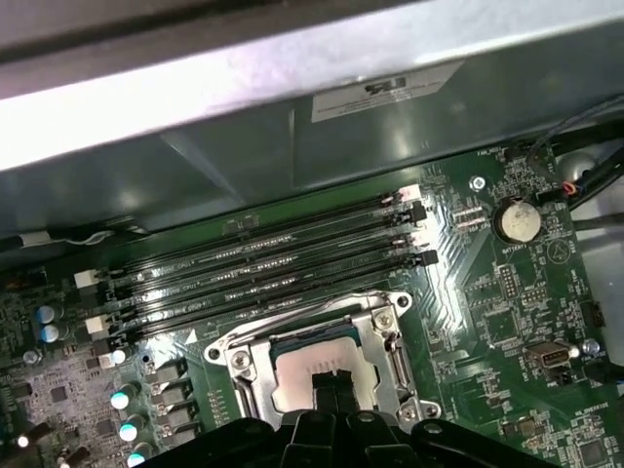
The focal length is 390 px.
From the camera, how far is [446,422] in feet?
0.36

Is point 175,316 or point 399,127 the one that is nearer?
point 399,127

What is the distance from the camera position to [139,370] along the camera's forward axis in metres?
0.18

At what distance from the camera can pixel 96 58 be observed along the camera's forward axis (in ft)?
0.12

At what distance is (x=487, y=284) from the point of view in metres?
0.19

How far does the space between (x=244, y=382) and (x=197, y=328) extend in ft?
0.11

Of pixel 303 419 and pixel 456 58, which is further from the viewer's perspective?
pixel 303 419

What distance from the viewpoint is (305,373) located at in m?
0.18

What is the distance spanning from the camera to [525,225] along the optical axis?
0.614ft

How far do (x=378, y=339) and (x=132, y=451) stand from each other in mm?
127

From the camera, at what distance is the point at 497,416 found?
191 mm

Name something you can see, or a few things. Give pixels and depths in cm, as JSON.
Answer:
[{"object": "coin battery", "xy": [516, 219], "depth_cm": 18.7}, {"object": "cpu", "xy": [318, 360], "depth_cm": 17.9}]

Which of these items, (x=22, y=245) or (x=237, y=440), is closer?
(x=237, y=440)

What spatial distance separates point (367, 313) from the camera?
18.3cm

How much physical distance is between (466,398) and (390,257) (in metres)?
0.08

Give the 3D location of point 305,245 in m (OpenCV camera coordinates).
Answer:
(-0.002, 0.003, 0.186)

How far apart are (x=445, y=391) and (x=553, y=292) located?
7.4 cm

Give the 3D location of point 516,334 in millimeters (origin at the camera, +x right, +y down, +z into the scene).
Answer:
(103, 48, 192)
